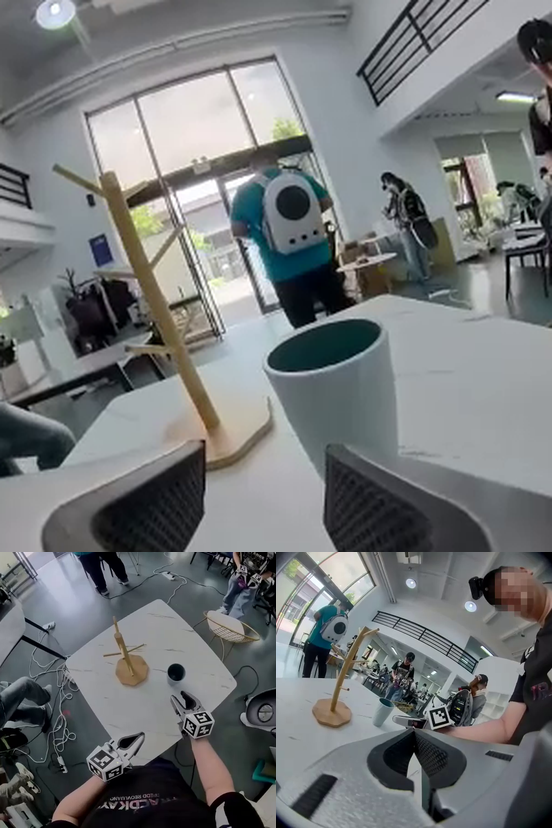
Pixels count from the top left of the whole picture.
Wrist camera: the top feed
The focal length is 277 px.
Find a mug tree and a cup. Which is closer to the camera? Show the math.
Mug tree: at (162, 312), depth ≈ 31.1 cm
Cup: at (334, 391), depth ≈ 14.2 cm
Depths: 14.2 < 31.1
Closer: cup
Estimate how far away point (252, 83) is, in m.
3.79
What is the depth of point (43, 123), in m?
3.25
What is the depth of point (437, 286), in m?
3.15
